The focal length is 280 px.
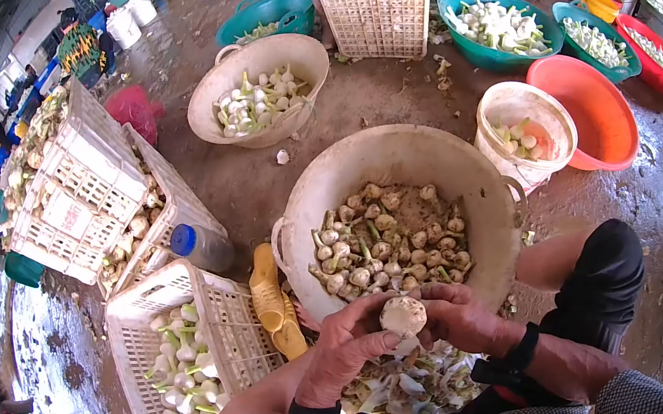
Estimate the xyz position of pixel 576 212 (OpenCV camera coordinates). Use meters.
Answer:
(0.760, 0.030, 0.641)

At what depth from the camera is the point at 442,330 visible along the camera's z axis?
335 mm

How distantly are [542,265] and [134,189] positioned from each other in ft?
2.847

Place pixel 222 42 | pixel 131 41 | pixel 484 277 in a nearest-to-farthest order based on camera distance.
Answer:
pixel 484 277 → pixel 222 42 → pixel 131 41

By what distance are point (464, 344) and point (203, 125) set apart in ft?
3.247

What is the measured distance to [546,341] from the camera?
24.7 cm

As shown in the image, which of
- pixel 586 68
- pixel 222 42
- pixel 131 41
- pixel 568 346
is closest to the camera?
pixel 568 346

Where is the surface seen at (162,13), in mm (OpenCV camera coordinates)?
(-2222, -2327, 2424)

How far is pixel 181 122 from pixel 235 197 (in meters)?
0.606

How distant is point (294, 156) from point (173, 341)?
694 millimetres

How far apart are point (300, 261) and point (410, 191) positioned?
375mm

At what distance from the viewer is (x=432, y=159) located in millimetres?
706

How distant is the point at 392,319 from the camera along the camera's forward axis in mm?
289

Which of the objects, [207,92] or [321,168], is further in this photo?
[207,92]

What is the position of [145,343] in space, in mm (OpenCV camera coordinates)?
(-545, 389, 610)

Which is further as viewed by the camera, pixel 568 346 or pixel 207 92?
pixel 207 92

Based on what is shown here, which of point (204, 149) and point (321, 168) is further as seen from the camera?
point (204, 149)

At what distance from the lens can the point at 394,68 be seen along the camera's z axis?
100.6 centimetres

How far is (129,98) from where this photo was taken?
87.9cm

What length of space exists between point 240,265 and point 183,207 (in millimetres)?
228

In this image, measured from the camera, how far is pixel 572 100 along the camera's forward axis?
0.722 meters

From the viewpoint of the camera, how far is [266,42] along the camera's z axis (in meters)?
1.005

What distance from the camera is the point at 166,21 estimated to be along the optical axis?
7.215ft
